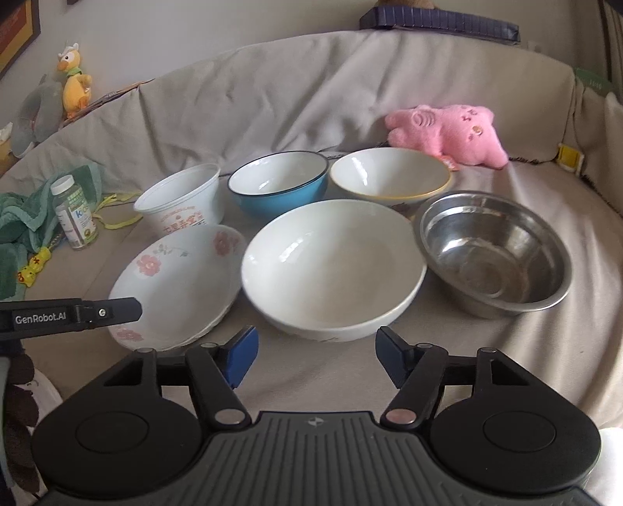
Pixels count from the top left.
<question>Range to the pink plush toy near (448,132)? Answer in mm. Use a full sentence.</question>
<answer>The pink plush toy near (448,132) sits 464 millimetres from the camera.</answer>
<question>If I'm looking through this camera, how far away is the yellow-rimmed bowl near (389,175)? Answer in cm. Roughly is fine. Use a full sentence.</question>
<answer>The yellow-rimmed bowl near (389,175) sits 39 centimetres from the camera.</answer>
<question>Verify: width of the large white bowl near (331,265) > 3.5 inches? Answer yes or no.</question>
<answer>yes</answer>
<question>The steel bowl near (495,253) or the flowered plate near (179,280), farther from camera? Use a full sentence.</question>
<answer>When the steel bowl near (495,253) and the flowered plate near (179,280) are compared by camera distance, the farther is the flowered plate.</answer>
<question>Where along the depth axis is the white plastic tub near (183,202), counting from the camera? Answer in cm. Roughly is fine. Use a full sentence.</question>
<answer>From the lens, the white plastic tub near (183,202) is about 35 centimetres away.</answer>
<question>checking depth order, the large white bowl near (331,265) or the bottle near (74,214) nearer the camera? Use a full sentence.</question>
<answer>Of the two, the large white bowl near (331,265) and the bottle near (74,214), the one nearest the camera is the large white bowl.</answer>
